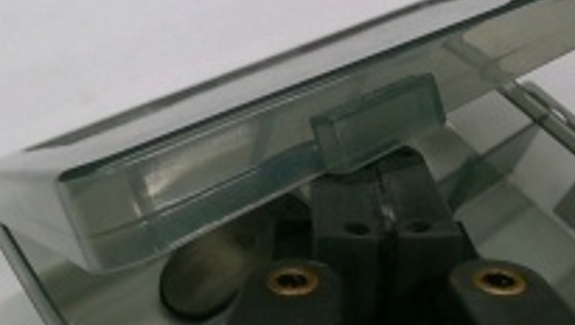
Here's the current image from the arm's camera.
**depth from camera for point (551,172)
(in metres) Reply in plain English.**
0.248 m from the camera.

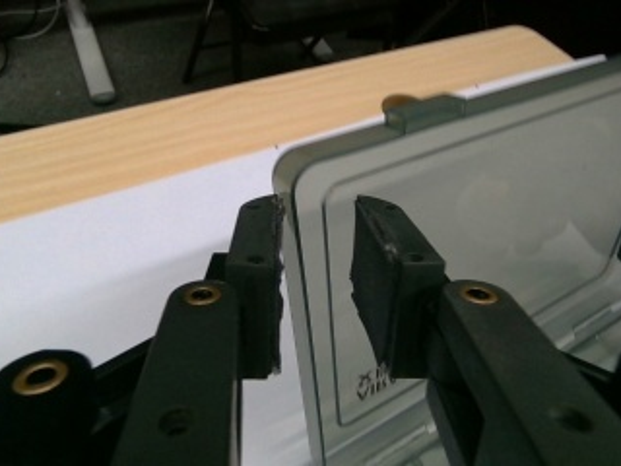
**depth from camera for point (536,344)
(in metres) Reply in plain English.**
0.065 m from the camera.

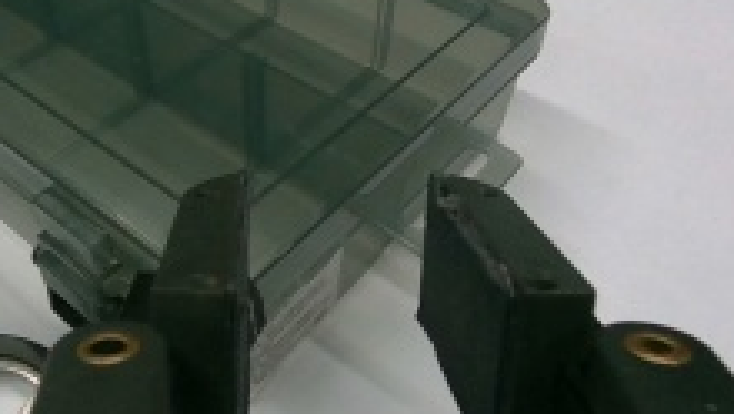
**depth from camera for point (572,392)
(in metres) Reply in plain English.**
0.079 m from the camera.

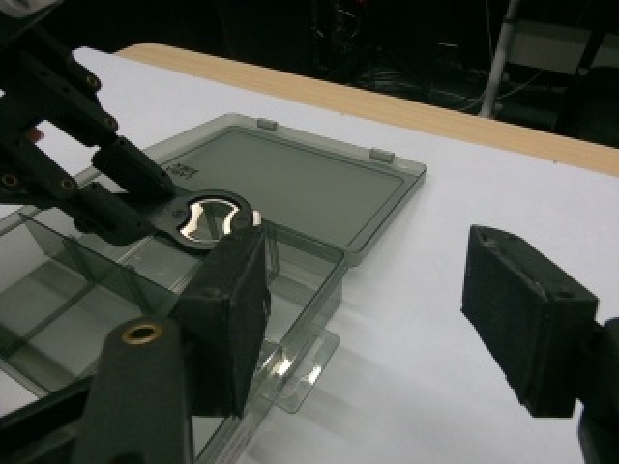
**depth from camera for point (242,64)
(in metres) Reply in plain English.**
0.577 m from the camera.

